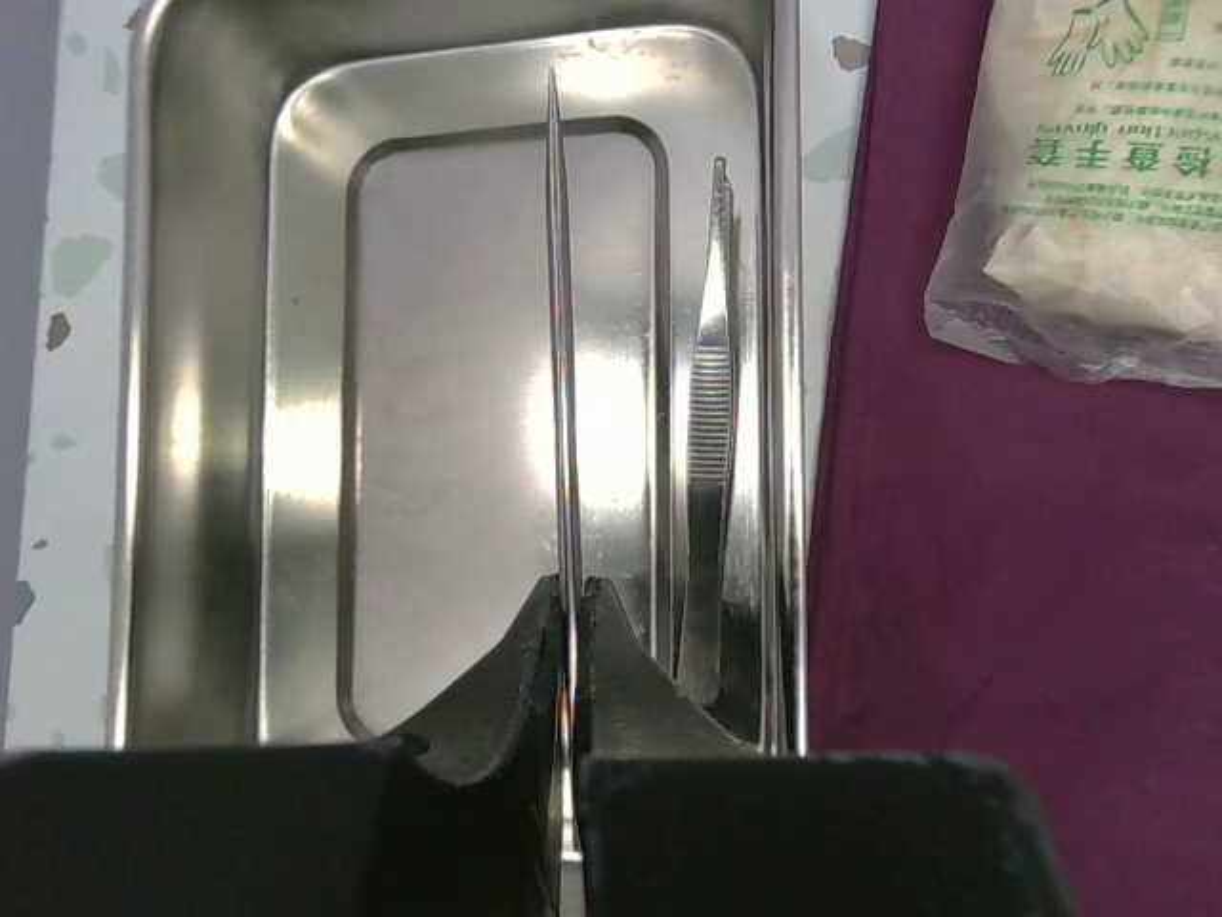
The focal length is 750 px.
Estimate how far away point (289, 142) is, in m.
0.218
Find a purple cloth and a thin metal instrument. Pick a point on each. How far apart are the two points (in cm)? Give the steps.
Purple cloth: pixel (1016, 562), depth ≈ 17.3 cm
Thin metal instrument: pixel (711, 419), depth ≈ 19.3 cm
Difference in the image plane ≈ 7.8 cm
Depth difference = 19.3 − 17.3 = 2.0 cm
Total distance = √(difference in the image plane² + depth difference²) = √(7.8² + 2.0²) = 8.1 cm
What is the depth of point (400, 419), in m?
0.209
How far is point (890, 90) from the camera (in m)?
0.185
